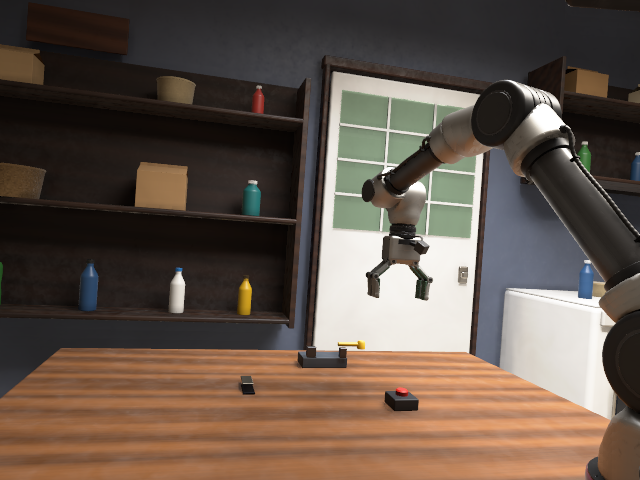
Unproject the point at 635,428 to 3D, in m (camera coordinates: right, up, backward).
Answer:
(0.349, -0.208, -0.518)

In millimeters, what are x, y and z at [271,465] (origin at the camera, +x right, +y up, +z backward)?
(-77, -356, -740)

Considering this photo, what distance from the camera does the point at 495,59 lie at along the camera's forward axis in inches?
113.46

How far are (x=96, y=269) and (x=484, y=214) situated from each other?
7.108 feet

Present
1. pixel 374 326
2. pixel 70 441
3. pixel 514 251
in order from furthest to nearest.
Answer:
1. pixel 514 251
2. pixel 374 326
3. pixel 70 441

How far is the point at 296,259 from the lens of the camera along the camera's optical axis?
232.7 centimetres

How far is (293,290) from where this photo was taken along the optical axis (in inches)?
91.60

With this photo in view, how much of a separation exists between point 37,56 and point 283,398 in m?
2.030

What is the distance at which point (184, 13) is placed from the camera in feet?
8.003

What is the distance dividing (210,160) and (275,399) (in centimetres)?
165.8

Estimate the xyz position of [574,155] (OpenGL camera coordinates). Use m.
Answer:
(0.362, 0.120, -0.666)

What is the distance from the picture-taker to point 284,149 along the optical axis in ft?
8.271

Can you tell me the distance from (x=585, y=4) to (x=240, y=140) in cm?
225.8

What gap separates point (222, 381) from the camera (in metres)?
1.134

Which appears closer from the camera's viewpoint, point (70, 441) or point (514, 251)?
point (70, 441)

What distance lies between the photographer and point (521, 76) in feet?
9.608

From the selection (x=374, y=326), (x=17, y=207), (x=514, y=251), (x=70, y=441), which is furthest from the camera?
(x=514, y=251)

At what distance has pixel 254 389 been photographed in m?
1.092

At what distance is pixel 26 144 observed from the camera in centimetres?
222.5

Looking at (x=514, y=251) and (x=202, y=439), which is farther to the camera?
(x=514, y=251)

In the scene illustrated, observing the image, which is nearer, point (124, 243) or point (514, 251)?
point (124, 243)

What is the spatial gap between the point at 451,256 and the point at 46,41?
238.8cm

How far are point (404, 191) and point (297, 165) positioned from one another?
55.09 inches
